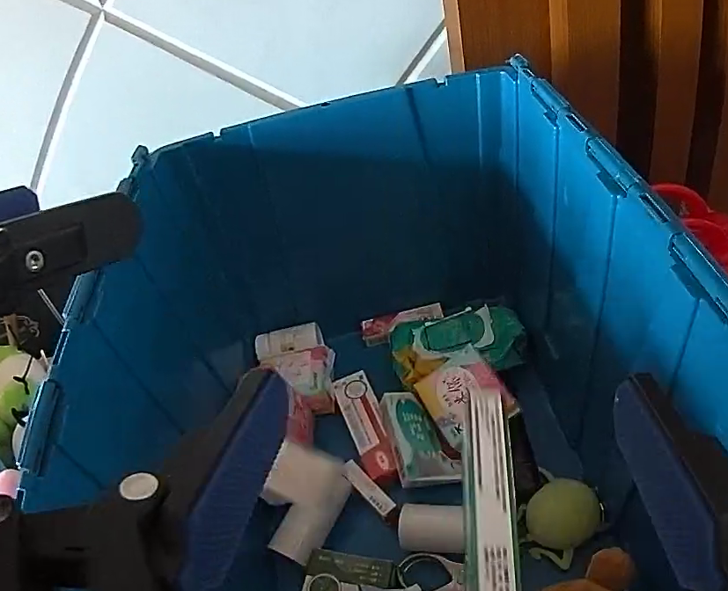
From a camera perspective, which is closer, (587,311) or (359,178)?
(587,311)

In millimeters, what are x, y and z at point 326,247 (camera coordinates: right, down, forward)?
(-43, -54, 615)

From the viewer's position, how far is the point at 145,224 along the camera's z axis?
470 millimetres

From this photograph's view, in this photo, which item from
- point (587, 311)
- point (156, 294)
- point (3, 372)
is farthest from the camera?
point (3, 372)

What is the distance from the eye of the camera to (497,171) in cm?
56.2

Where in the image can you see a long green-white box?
(492, 529)

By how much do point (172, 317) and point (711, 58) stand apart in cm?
79.5

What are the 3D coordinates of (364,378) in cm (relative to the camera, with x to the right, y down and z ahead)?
(0.0, 9.4, 61.3)

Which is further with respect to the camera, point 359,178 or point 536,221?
point 359,178

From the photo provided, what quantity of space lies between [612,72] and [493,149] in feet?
0.748

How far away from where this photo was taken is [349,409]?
0.586 m

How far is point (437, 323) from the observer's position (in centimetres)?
62.9

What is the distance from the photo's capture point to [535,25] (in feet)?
1.927

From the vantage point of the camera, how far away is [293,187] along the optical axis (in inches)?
22.23

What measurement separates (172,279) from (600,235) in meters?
0.378

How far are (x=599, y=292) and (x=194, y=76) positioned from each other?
0.577 meters

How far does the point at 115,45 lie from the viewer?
0.610 metres

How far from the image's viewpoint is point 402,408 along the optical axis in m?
0.551

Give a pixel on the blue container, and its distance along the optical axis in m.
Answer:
(650, 213), 0.287 m
